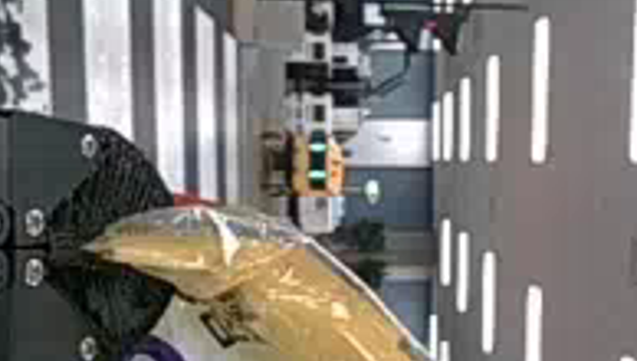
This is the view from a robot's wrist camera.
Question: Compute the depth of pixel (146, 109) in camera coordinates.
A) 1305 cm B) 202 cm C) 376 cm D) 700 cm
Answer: C

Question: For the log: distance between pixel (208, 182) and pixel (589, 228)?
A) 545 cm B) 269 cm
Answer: B

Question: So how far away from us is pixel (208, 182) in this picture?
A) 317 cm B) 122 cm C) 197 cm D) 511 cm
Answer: D

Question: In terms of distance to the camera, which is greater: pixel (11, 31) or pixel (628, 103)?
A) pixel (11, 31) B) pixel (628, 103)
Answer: B

